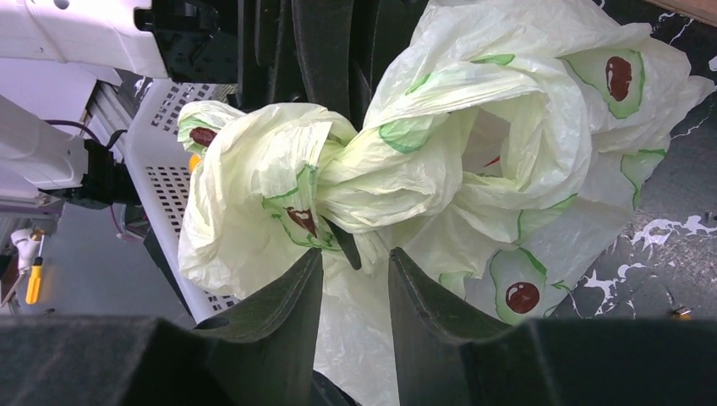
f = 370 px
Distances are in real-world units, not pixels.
### Give an estimate of the distance between the spot at 128,232 and the spot at 473,31. No need to be exact. Tell me briefly.
About 67 cm apart.

### What's nearer the camera in this picture, the spot at 139,351 or the spot at 550,182? Answer in a sentence.
The spot at 139,351 is closer to the camera.

### What's the depth of the spot at 447,279 in this frame? No need to be exact. Answer in a sentence.
It's about 17 cm away.

### From the camera's viewpoint, is the spot at 131,369 closer in than the spot at 298,197? Yes or no?
Yes

### Distance of the spot at 473,31 from camera < 7 cm? Yes or no?
No

### What depth does the camera see the spot at 128,232 at? No need to be exact. Answer in a sentence.
That's 62 cm.

